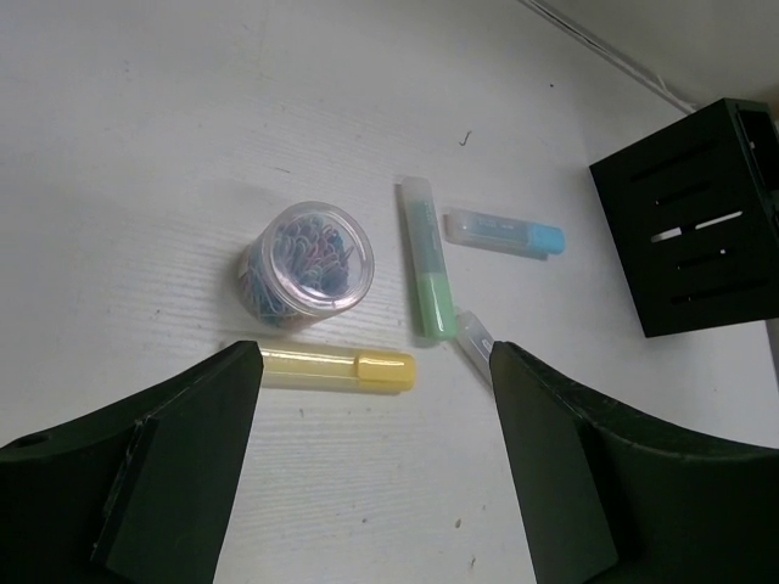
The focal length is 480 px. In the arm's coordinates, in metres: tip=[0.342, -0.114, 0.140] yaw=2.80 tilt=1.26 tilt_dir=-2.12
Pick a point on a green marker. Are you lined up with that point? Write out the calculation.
Green marker: at (436, 307)
Going straight down, the gripper lands at: (250, 393)
Error right in the picture: about 0.114 m
Error up in the picture: about 0.062 m
Picture right, in the arm's axes = (cos(yaw), sin(yaw)) = (cos(2.80), sin(2.80)) = (-0.942, 0.335)
Picture up, in the arm's axes = (-sin(yaw), cos(yaw)) = (-0.335, -0.942)
Move = error right * picture right + error up * picture up = 0.114 * (-0.942, 0.335) + 0.062 * (-0.335, -0.942) = (-0.128, -0.020) m
Goal = tip + move = (0.342, -0.114) + (-0.128, -0.020) = (0.214, -0.134) m
Distance to move = sqrt((-0.128)^2 + (-0.020)^2) = 0.130 m
Lined up (within 0.02 m)? 0.130 >= 0.02, so no
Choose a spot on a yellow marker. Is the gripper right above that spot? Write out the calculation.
Yellow marker: at (296, 365)
Going straight down, the gripper lands at: (250, 393)
Error right in the picture: about 0.022 m
Error up in the picture: about 0.016 m
Picture right, in the arm's axes = (cos(yaw), sin(yaw)) = (cos(2.80), sin(2.80)) = (-0.942, 0.335)
Picture up, in the arm's axes = (-sin(yaw), cos(yaw)) = (-0.335, -0.942)
Move = error right * picture right + error up * picture up = 0.022 * (-0.942, 0.335) + 0.016 * (-0.335, -0.942) = (-0.026, -0.008) m
Goal = tip + move = (0.342, -0.114) + (-0.026, -0.008) = (0.316, -0.122) m
Distance to move = sqrt((-0.026)^2 + (-0.008)^2) = 0.027 m
Lined up (within 0.02 m)? 0.027 >= 0.02, so no
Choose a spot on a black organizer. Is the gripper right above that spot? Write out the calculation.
Black organizer: at (690, 194)
Going straight down, the gripper lands at: (250, 393)
Error right in the picture: about 0.353 m
Error up in the picture: about 0.187 m
Picture right, in the arm's axes = (cos(yaw), sin(yaw)) = (cos(2.80), sin(2.80)) = (-0.942, 0.335)
Picture up, in the arm's axes = (-sin(yaw), cos(yaw)) = (-0.335, -0.942)
Move = error right * picture right + error up * picture up = 0.353 * (-0.942, 0.335) + 0.187 * (-0.335, -0.942) = (-0.395, -0.058) m
Goal = tip + move = (0.342, -0.114) + (-0.395, -0.058) = (-0.053, -0.172) m
Distance to move = sqrt((-0.395)^2 + (-0.058)^2) = 0.399 m
Lined up (within 0.02 m)? 0.399 >= 0.02, so no
